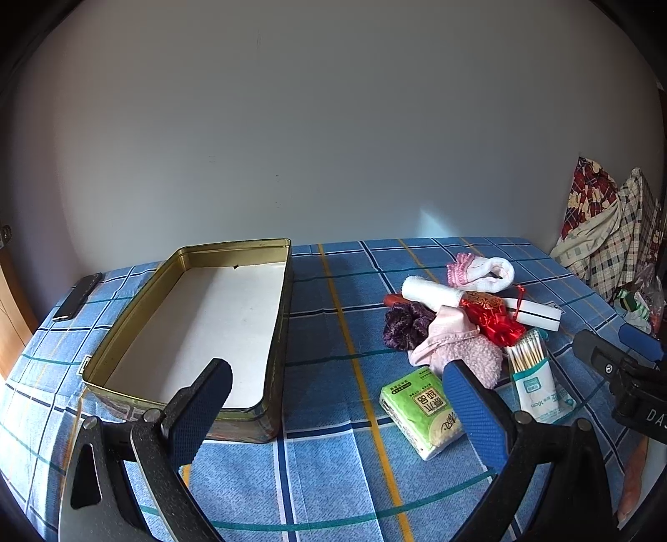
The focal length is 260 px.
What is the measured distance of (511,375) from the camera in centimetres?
19.4

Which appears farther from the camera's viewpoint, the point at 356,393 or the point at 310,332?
the point at 310,332

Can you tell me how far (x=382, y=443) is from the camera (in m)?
0.170

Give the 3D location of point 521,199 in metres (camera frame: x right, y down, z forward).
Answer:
(0.479, -0.225, 0.506)

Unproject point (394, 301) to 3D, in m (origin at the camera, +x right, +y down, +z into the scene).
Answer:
(0.072, 0.017, 0.308)

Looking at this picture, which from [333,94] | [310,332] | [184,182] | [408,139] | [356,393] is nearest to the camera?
[356,393]

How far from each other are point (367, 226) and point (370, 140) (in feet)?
0.539

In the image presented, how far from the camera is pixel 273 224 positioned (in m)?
0.448

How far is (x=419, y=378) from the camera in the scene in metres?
0.193

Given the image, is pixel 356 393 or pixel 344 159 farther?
pixel 344 159

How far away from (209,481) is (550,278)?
60.6 cm

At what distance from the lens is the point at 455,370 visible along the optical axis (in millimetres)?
96

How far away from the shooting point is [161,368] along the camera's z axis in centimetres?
21.5

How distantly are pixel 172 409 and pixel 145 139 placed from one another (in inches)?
18.96

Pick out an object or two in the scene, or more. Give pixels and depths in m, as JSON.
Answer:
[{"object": "green tissue pack", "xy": [421, 411], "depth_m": 0.167}, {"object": "purple scrunchie", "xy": [407, 323], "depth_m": 0.251}, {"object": "counter", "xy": [325, 480], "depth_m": 0.145}, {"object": "rolled white towel", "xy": [430, 292], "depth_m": 0.272}, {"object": "open gold tin", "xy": [138, 300], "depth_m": 0.250}, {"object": "red satin pouch", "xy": [494, 317], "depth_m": 0.227}]

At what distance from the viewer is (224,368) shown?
3.76 inches

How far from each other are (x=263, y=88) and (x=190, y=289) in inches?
13.47

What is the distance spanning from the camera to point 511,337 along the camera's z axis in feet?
0.687
